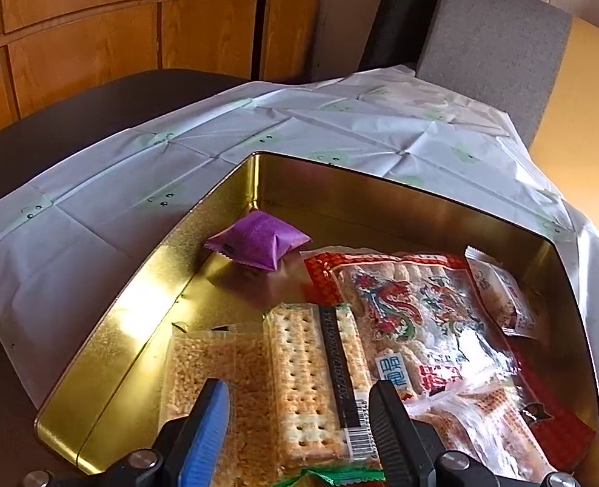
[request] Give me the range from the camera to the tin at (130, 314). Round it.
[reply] 19 cm
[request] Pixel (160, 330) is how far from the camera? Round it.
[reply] 22 cm
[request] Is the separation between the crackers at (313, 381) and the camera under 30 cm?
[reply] Yep
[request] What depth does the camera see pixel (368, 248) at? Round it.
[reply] 29 cm
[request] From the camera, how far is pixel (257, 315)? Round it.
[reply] 24 cm
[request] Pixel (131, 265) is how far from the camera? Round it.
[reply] 27 cm
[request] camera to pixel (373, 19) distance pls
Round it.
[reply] 117 cm
